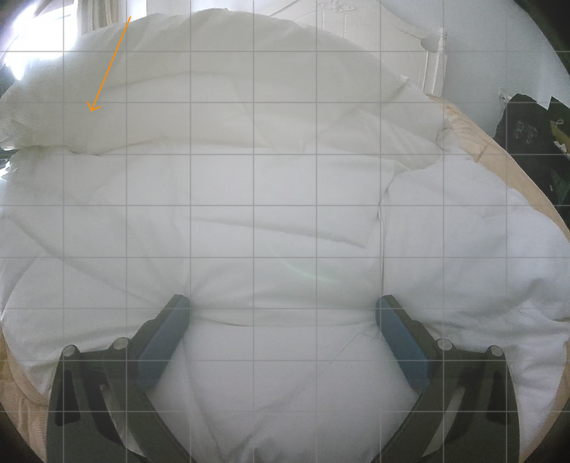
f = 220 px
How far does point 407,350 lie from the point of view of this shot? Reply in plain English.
It's about 0.071 m away.
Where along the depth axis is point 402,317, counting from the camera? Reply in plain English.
Looks like 0.086 m.
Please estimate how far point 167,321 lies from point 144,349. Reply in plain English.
0.020 m or so.
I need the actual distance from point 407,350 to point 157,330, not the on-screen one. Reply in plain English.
I get 0.107 m.
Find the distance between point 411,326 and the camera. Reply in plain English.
0.078 m.
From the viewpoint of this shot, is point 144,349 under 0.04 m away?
no
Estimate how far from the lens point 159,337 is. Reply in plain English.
Somewhere near 0.076 m.
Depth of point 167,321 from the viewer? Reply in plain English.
Its depth is about 0.085 m.
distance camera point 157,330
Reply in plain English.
Roughly 0.077 m from the viewpoint.
